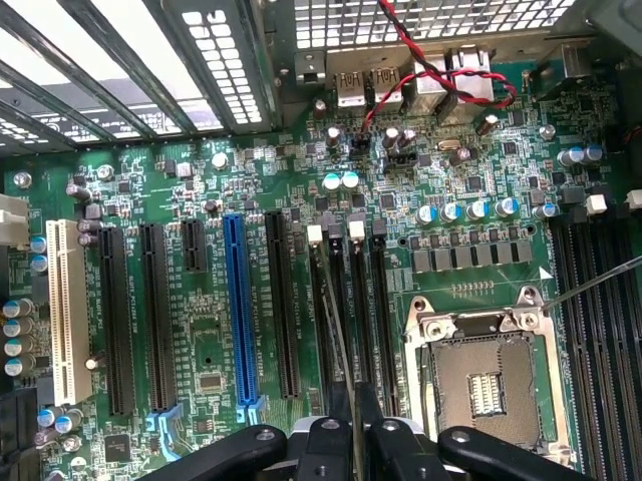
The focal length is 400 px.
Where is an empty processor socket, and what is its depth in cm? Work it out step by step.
Pixel: (487, 375)
Edges: (437, 396), (532, 389)
Span in the image = sqrt((532 - 437)**2 + (396 - 389)**2) = 95 px
Real span ~ 4.8 cm
Distance from the camera = focal length * real span / span in the image = 400 * 4.8 / 95 = 20.2 cm
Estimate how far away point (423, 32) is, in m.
0.17
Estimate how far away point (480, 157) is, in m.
0.20
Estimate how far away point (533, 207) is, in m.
0.20
